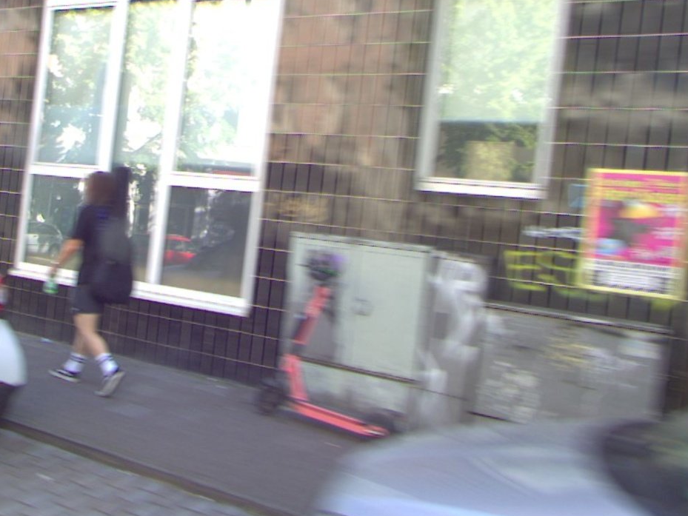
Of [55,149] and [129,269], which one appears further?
[55,149]

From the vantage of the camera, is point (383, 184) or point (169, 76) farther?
point (169, 76)

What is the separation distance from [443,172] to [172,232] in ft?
8.50

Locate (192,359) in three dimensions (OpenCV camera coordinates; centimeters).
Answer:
(-142, 92, 676)

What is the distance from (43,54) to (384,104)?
3.98 m

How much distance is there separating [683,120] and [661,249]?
873 mm

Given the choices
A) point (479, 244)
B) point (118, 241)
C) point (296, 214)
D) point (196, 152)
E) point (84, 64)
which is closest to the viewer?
point (118, 241)

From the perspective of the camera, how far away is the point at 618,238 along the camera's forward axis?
5.66 m

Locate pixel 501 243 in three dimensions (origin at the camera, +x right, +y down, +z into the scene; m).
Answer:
(1.15, -0.10, 5.87)

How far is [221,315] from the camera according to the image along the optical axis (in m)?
6.65

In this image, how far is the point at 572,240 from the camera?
5729mm

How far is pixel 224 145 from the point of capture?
6.88 meters

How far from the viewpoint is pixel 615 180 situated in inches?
223

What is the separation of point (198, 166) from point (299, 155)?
3.78ft

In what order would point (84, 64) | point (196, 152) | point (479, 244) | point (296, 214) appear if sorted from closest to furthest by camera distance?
1. point (479, 244)
2. point (296, 214)
3. point (196, 152)
4. point (84, 64)

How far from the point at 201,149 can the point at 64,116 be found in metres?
1.82

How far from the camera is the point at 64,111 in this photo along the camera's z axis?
24.9ft

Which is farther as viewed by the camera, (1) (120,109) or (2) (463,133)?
(1) (120,109)

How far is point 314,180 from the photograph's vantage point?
21.1 ft

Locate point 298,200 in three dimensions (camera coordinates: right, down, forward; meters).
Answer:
(-0.41, -0.49, 6.47)

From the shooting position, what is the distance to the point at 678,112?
5.58 metres

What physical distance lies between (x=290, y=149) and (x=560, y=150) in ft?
7.07

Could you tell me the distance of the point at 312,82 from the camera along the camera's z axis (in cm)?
645
